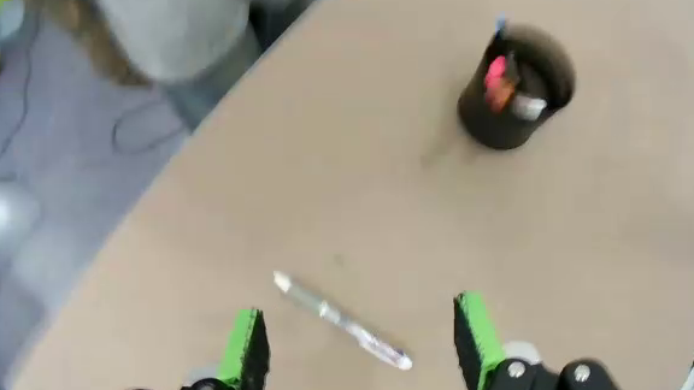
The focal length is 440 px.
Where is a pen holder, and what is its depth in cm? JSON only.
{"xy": [517, 86], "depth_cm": 31.5}
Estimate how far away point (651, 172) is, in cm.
39.9
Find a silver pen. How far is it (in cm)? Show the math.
Position in the image: (342, 321)
Opposite edges: (273, 277), (410, 368)
Size in pixels = √((410 − 273)² + (368 − 277)²) = 164 px
Actual size ≈ 14.4 cm
Depth = focal length × actual size / size in pixels = 440 × 14.4 / 164 = 38.6 cm
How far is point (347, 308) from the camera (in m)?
0.38
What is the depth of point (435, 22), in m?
0.44
